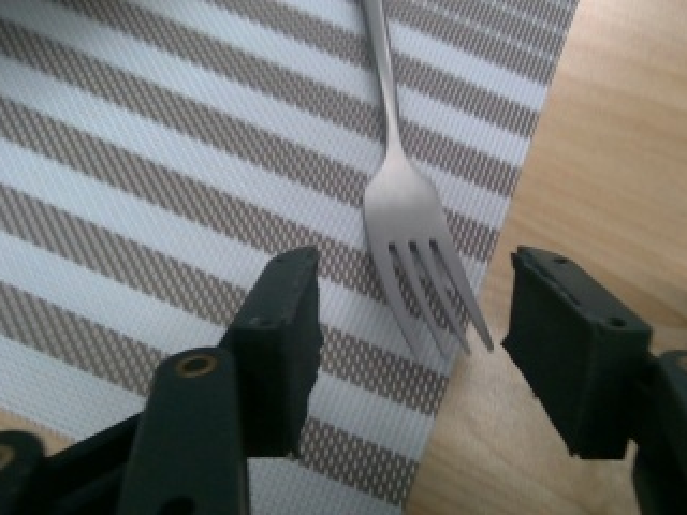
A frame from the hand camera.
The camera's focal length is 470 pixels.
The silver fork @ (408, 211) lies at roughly 134 millimetres from the camera.
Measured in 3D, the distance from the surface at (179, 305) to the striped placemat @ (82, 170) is 48 millimetres.
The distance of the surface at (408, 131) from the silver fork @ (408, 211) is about 27 millimetres.
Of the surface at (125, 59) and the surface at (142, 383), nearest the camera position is the surface at (142, 383).
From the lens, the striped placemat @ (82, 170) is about 133 millimetres away.
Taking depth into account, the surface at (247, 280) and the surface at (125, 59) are 79 millimetres apart.
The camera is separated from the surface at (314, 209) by 134 millimetres.
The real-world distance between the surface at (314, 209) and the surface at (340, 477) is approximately 71 millimetres.
